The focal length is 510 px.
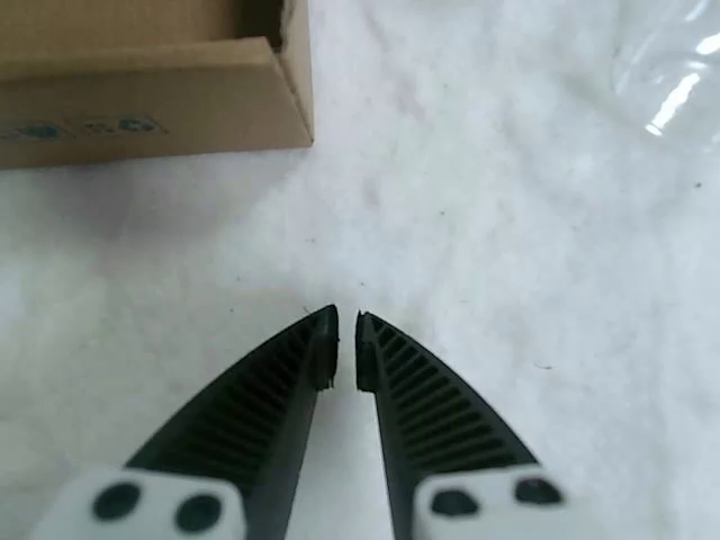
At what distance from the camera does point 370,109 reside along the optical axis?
0.16 meters

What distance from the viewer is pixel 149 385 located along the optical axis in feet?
0.51

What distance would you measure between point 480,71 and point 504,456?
12.2 centimetres

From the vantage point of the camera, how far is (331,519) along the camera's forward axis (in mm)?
147

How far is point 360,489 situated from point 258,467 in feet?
0.24

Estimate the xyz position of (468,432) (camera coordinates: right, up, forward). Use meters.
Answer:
(0.021, -0.031, 0.092)

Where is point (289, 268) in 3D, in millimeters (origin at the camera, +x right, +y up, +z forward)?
(-20, -2, 158)

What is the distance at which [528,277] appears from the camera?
0.15 meters

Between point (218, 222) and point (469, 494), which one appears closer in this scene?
point (469, 494)

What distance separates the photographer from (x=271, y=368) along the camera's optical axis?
11.1 centimetres

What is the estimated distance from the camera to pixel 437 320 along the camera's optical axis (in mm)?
153

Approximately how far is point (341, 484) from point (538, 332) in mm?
72

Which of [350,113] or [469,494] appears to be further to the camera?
[350,113]

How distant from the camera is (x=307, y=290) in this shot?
15.7 centimetres

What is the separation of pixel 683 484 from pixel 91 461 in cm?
17.1

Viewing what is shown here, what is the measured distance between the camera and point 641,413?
0.478 ft

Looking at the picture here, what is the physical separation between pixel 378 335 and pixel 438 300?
3.6 cm

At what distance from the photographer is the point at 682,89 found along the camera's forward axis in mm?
159

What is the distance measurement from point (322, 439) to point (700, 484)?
106 millimetres

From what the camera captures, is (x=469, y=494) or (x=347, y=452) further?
(x=347, y=452)

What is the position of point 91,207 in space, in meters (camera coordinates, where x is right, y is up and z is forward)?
(-0.084, 0.018, 0.164)
